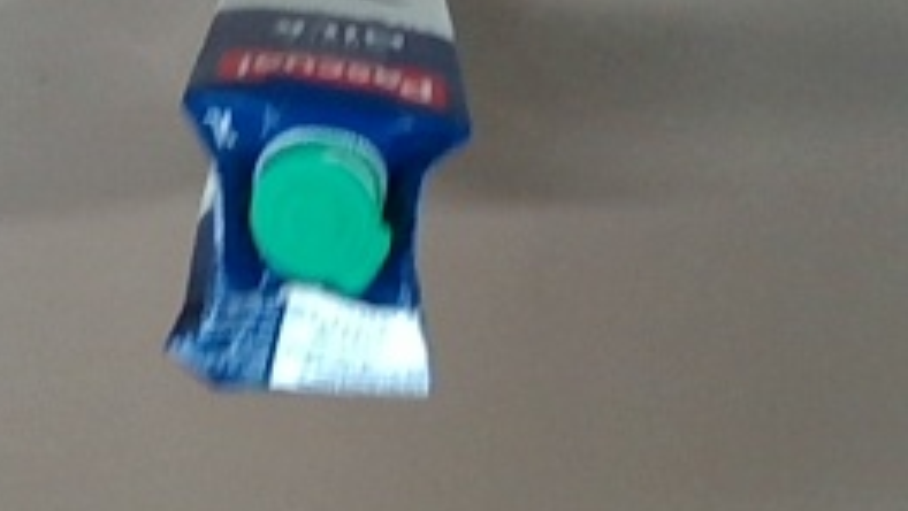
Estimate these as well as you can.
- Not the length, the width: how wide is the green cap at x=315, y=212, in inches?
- Just about 1.3 inches.
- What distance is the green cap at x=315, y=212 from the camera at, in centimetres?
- Roughly 31.3 centimetres.
